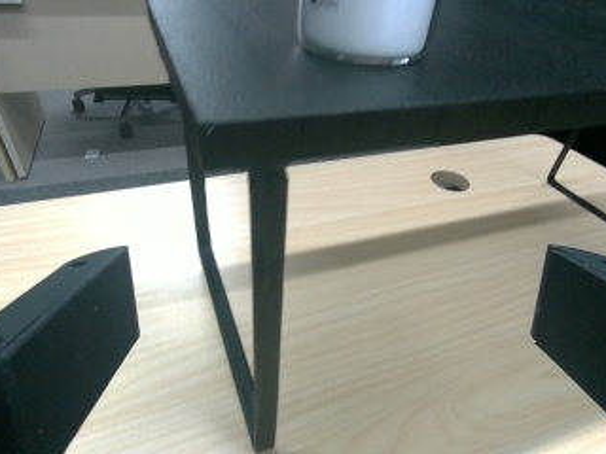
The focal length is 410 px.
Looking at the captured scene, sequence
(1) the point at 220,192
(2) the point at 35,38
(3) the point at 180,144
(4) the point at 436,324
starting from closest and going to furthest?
(4) the point at 436,324 < (1) the point at 220,192 < (2) the point at 35,38 < (3) the point at 180,144

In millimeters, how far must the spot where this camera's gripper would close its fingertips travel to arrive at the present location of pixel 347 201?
337

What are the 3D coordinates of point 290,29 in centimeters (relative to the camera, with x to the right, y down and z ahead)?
(-0.6, -9.1, 18.8)

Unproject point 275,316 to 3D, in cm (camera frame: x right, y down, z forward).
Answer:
(-1.1, 3.5, 16.1)

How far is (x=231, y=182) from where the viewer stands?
0.477 metres

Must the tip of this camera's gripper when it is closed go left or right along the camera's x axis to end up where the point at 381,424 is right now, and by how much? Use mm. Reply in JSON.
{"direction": "right", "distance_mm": 41}

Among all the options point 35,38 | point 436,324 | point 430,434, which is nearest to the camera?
point 430,434

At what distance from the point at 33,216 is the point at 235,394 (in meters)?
0.271

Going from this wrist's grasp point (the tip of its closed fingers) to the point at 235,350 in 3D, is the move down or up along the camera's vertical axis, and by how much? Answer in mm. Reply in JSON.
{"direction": "down", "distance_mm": 77}

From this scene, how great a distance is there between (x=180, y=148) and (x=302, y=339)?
1.693 m

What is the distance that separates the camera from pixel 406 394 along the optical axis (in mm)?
275

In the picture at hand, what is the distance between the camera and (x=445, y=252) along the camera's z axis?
0.391 meters

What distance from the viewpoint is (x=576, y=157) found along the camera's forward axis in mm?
569

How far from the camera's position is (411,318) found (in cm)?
32.6

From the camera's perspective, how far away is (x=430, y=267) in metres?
0.374

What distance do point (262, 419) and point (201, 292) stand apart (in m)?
0.141

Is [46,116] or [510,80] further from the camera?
[46,116]

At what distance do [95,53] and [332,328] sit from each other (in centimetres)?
145.4

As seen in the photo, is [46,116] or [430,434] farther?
[46,116]

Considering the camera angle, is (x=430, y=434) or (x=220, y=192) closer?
(x=430, y=434)

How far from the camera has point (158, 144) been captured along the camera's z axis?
184.9 cm

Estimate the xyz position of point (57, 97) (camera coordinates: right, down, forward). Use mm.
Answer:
(-1303, -689, 2158)

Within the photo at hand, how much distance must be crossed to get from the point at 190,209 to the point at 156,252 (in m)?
0.068

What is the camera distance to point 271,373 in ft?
0.609

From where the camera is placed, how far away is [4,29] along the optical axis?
1.280 meters

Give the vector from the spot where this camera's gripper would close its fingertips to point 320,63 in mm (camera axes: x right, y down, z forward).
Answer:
(-2, -68, 37)

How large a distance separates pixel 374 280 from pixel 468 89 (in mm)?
236
